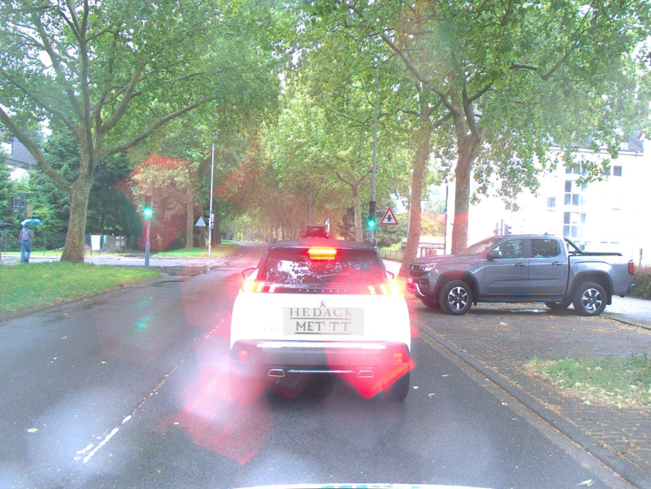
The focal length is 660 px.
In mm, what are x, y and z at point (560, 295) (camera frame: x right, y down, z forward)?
(5469, 1131, 15252)

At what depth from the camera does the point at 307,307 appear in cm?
594

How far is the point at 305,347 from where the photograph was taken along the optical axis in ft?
19.3

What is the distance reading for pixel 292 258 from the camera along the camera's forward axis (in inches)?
236

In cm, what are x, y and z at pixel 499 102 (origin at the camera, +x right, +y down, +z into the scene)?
(422, -329, 1585)

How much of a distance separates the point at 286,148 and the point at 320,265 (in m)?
40.6

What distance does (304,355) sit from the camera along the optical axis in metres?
5.91

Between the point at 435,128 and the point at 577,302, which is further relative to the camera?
the point at 435,128

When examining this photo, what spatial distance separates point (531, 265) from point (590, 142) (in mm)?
8086

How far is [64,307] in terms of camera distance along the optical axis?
14.6 meters

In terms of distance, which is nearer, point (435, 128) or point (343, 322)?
point (343, 322)

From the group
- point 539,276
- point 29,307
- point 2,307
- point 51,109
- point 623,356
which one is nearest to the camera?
point 623,356

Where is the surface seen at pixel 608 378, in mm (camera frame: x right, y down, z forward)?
(3121, 1402, 7192)

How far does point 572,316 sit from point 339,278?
1081 cm

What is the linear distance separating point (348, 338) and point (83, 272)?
19.4 m

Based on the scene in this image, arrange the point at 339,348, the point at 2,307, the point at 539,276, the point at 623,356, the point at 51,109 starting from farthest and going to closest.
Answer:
the point at 51,109, the point at 539,276, the point at 2,307, the point at 623,356, the point at 339,348

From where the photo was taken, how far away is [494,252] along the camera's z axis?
589 inches

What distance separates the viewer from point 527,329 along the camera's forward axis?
40.3 feet

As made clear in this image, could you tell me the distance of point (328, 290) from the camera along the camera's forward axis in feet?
19.5

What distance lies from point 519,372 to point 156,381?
4225 millimetres

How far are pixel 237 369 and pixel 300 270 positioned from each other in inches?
40.1

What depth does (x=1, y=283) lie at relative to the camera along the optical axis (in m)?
17.1
